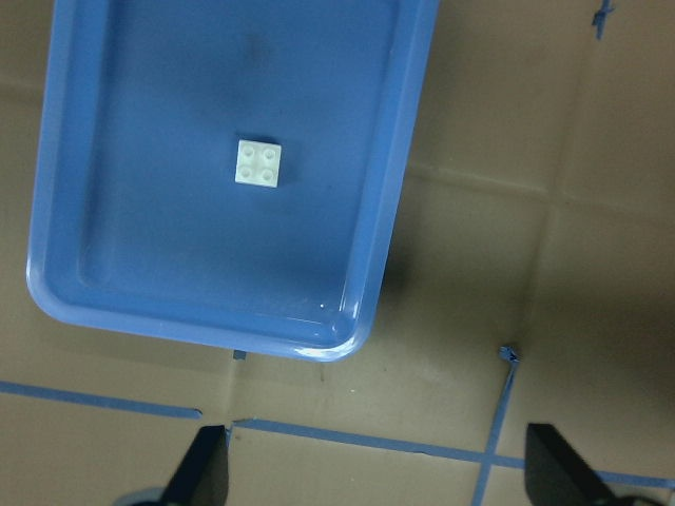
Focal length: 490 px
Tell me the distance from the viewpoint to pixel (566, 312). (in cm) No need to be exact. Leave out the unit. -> 45
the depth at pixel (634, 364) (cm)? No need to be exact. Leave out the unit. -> 46
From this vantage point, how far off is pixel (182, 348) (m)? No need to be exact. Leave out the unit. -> 0.43
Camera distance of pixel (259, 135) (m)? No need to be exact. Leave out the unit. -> 0.41
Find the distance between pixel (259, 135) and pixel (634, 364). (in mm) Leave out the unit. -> 404
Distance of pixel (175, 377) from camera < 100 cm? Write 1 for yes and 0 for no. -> 1
